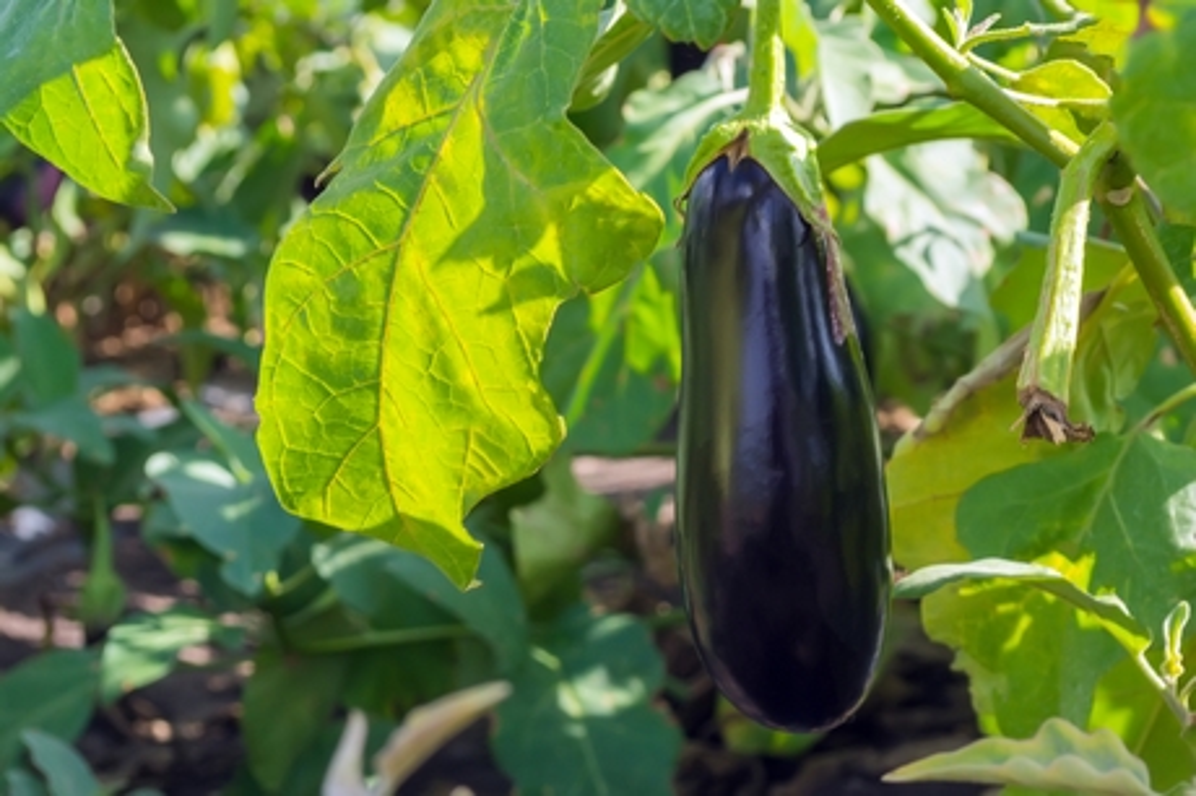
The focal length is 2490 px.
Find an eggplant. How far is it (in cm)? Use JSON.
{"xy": [776, 464], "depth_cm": 78.1}
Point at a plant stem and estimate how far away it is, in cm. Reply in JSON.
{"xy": [1062, 297], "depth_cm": 72.4}
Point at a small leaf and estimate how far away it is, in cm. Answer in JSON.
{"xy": [1033, 578], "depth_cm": 81.5}
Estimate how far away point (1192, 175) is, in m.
0.682
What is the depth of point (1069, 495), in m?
0.911
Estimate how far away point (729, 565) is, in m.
0.789
